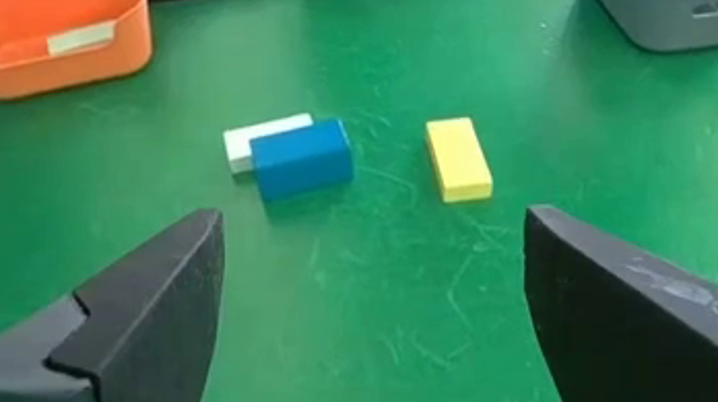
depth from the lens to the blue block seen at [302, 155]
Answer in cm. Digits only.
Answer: 40.9
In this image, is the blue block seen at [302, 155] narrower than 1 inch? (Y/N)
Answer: N
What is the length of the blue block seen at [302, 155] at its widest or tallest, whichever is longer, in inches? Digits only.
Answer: 2.3
